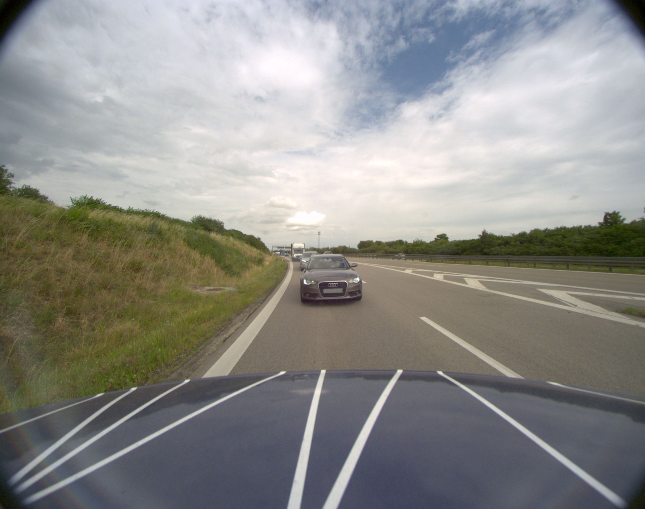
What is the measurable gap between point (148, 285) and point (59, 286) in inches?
96.2

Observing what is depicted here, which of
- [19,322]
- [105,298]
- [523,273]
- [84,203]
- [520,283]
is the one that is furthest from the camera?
[84,203]

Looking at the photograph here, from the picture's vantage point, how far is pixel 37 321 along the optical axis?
4782mm

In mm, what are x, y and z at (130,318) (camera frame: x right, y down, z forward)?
(-5443, 1726, 6387)

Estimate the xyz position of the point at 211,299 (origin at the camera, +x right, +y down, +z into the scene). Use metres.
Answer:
(-4.24, 1.60, 8.55)

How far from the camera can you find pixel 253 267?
2483 cm

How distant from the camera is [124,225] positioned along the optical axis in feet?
39.8

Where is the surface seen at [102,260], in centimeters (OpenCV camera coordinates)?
(-844, 12, 863)

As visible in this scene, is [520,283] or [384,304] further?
[520,283]

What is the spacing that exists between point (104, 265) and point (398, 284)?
12.0m

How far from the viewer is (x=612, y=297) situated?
7.12m

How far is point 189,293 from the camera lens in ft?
28.9

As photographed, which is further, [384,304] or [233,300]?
[233,300]

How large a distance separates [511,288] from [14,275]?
15473mm

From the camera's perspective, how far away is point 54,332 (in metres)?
4.86

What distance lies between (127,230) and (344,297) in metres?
12.8

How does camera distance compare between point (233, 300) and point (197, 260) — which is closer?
point (233, 300)

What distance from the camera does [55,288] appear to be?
598 centimetres

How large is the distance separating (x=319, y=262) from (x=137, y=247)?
9.43 m

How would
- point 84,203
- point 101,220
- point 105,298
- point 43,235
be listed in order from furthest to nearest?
point 84,203
point 101,220
point 43,235
point 105,298

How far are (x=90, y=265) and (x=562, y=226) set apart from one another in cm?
5317

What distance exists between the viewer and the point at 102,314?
20.3 feet

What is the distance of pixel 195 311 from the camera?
7346mm
